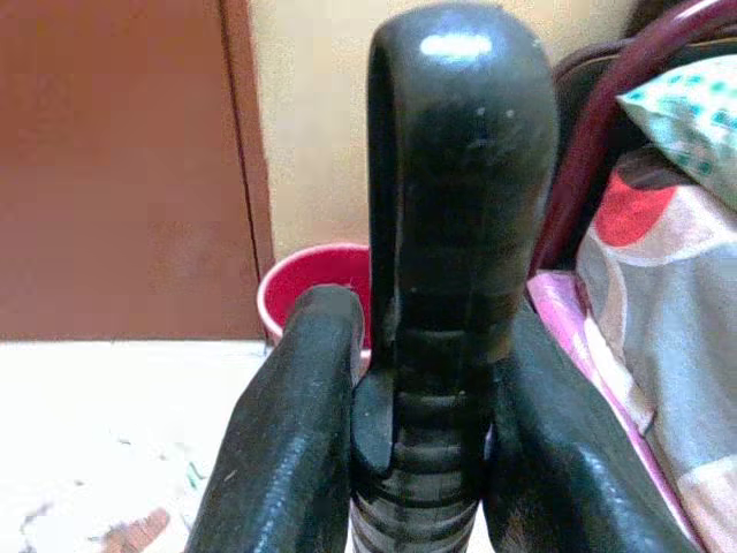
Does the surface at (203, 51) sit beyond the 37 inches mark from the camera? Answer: no
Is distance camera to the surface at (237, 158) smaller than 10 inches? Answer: no
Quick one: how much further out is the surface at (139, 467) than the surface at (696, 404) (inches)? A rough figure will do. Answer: 13 inches
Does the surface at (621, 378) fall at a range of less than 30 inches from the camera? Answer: yes
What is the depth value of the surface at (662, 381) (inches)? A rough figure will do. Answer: 19 inches
